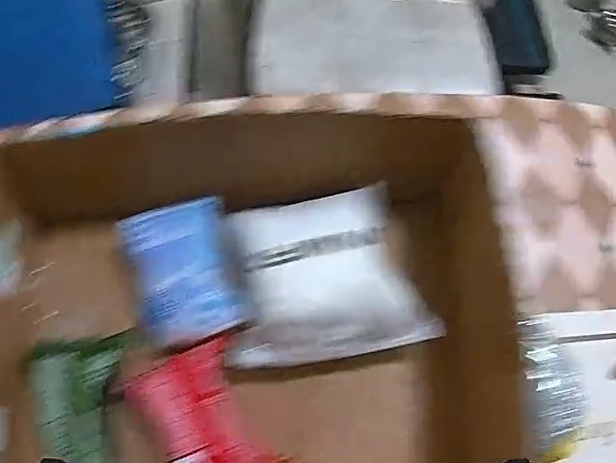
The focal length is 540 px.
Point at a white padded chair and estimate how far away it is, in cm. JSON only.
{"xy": [368, 20], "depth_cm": 84.2}
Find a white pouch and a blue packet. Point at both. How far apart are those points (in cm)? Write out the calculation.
White pouch: at (324, 275), depth ≈ 32.5 cm
Blue packet: at (179, 266), depth ≈ 34.7 cm
Offset in the image plane ≈ 9.3 cm
Depth offset = 34.7 − 32.5 = 2.2 cm
Total distance = √(offset in the image plane² + depth offset²) = √(9.3² + 2.2²) = 9.6 cm
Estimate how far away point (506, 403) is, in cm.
28.1
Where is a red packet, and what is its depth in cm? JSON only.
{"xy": [196, 426], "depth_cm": 32.4}
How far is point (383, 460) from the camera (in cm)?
34.7
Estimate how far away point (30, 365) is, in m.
0.335
